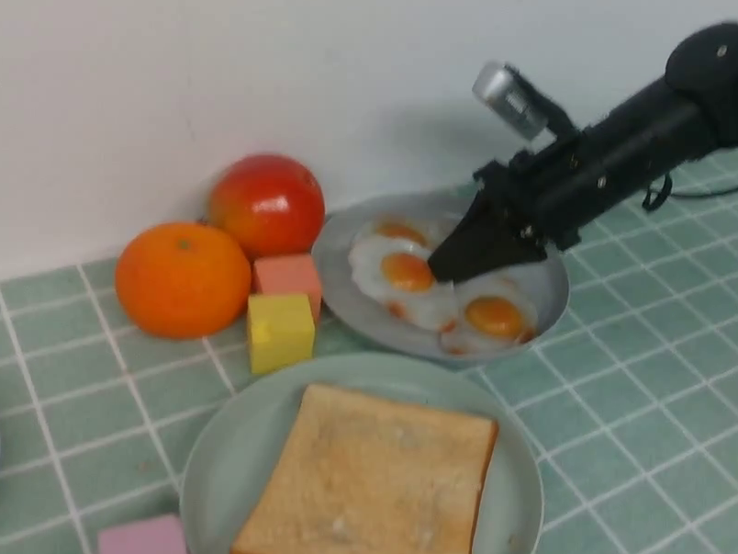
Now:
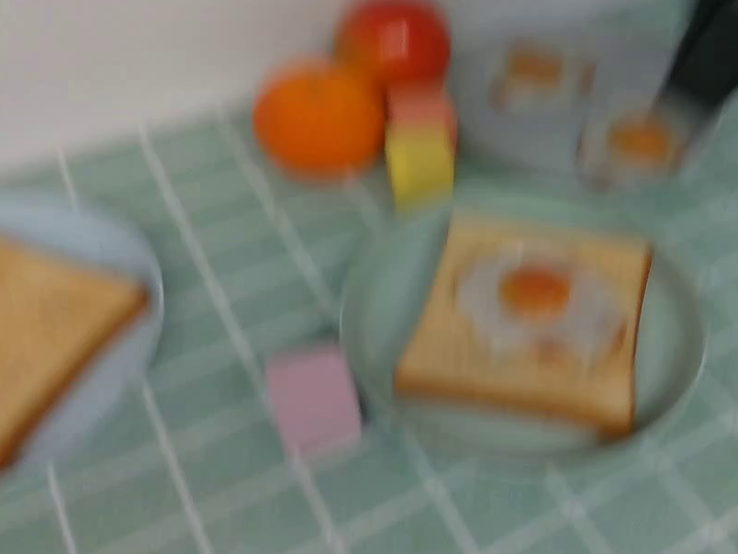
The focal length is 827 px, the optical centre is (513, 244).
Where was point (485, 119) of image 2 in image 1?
[348, 288]
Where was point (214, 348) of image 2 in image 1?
[44, 519]
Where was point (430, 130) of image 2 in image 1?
[294, 297]
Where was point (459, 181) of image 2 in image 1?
[318, 348]
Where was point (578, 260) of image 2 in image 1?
[426, 432]
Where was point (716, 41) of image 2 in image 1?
moved
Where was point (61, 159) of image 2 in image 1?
out of view
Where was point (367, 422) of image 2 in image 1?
out of view
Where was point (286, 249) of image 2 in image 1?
[133, 413]
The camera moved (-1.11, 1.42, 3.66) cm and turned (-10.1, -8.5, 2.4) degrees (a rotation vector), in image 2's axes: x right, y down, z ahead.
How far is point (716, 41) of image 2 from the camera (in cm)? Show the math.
In image 1: it moved, so can't triangulate
Depth ≈ 33.3 cm
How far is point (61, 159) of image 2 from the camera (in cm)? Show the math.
In image 1: out of view, so can't triangulate
Depth ≈ 52.0 cm
